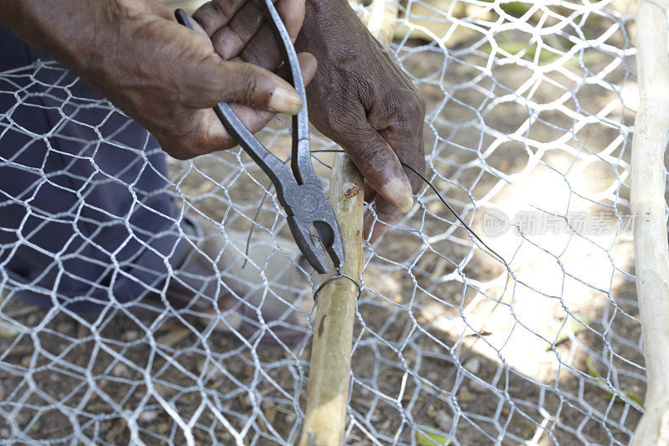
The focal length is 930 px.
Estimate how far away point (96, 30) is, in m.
0.61
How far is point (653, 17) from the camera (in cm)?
76.8
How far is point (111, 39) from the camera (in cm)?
61.4
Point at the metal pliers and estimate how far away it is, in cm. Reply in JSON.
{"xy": [303, 173], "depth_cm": 65.3}
